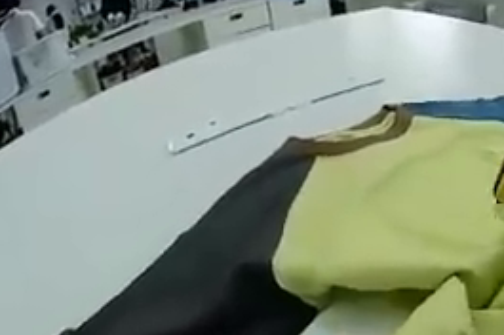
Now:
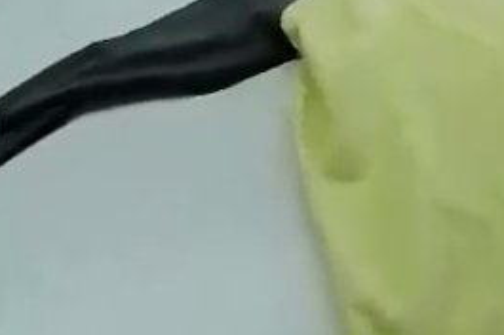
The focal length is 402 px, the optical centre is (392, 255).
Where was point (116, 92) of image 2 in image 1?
out of view
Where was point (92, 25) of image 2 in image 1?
[57, 289]
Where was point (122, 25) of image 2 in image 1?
[93, 294]
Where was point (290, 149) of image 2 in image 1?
out of view
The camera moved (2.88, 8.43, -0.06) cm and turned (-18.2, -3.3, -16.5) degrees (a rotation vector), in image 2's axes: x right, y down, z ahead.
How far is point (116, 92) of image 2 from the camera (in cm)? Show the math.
Same point in image 1: out of view, so can't triangulate
Estimated depth ≈ 19.3 cm
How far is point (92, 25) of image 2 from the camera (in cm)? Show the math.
Same point in image 1: (57, 289)
Lens distortion: too large to triangulate
Estimated depth ≈ 24.6 cm
